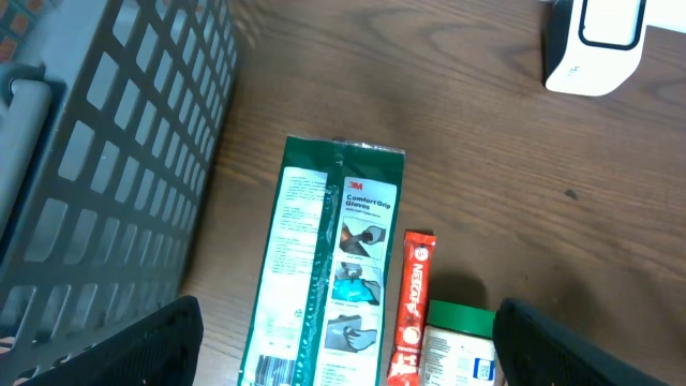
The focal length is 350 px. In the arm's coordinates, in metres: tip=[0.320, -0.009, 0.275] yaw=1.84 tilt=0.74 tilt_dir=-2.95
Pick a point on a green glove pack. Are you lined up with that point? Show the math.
Green glove pack: at (315, 333)
Going straight down, the gripper lands at: (322, 299)
Offset right in the picture ≈ -0.006 m
Offset up in the picture ≈ -0.033 m
Picture right, in the arm's axes = (cos(yaw), sin(yaw)) = (cos(1.84), sin(1.84)) = (-0.266, 0.964)
Picture up, in the arm's axes = (-sin(yaw), cos(yaw)) = (-0.964, -0.266)
Move = offset right · picture right + offset up · picture up = -0.006 · (-0.266, 0.964) + (-0.033) · (-0.964, -0.266) = (0.033, 0.003) m
Goal = tip + move = (0.320, -0.009) + (0.033, 0.003) = (0.353, -0.006) m
Length of the move = √(0.033² + 0.003²) = 0.033 m
Lined up (within 0.02 m)? 0.033 ≥ 0.02, so no
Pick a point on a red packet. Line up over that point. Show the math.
Red packet: at (420, 242)
Going straight down, the gripper lands at: (322, 299)
Offset right in the picture ≈ 0.104 m
Offset up in the picture ≈ 0.061 m
Picture right, in the arm's axes = (cos(yaw), sin(yaw)) = (cos(1.84), sin(1.84)) = (-0.266, 0.964)
Picture up, in the arm's axes = (-sin(yaw), cos(yaw)) = (-0.964, -0.266)
Move = offset right · picture right + offset up · picture up = 0.104 · (-0.266, 0.964) + 0.061 · (-0.964, -0.266) = (-0.086, 0.084) m
Goal = tip + move = (0.320, -0.009) + (-0.086, 0.084) = (0.234, 0.075) m
Length of the move = √((-0.086)² + 0.084²) = 0.120 m
Lined up to begin with (within 0.02 m)? 0.120 ≥ 0.02, so no
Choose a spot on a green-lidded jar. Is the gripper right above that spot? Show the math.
Green-lidded jar: at (458, 349)
Going straight down, the gripper lands at: (322, 299)
Offset right in the picture ≈ 0.117 m
Offset up in the picture ≈ -0.038 m
Picture right, in the arm's axes = (cos(yaw), sin(yaw)) = (cos(1.84), sin(1.84)) = (-0.266, 0.964)
Picture up, in the arm's axes = (-sin(yaw), cos(yaw)) = (-0.964, -0.266)
Move = offset right · picture right + offset up · picture up = 0.117 · (-0.266, 0.964) + (-0.038) · (-0.964, -0.266) = (0.006, 0.123) m
Goal = tip + move = (0.320, -0.009) + (0.006, 0.123) = (0.326, 0.114) m
Length of the move = √(0.006² + 0.123²) = 0.123 m
Lined up (within 0.02 m)? 0.123 ≥ 0.02, so no
